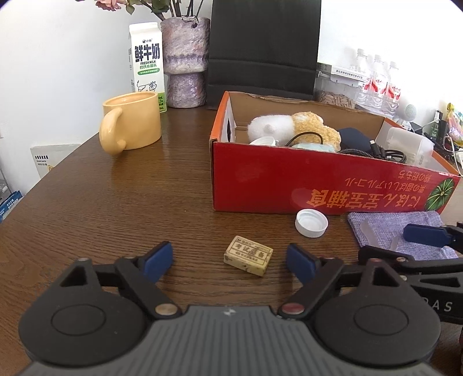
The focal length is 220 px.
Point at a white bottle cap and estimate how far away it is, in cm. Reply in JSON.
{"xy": [311, 223], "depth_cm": 18.5}
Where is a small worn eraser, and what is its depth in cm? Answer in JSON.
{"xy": [248, 259], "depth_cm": 14.7}
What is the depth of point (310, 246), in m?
0.171
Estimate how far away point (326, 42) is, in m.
0.455
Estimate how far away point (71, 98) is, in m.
0.601
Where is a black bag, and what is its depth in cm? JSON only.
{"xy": [263, 43], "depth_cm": 40.4}
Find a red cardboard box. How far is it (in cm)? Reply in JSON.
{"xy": [289, 179], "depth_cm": 17.6}
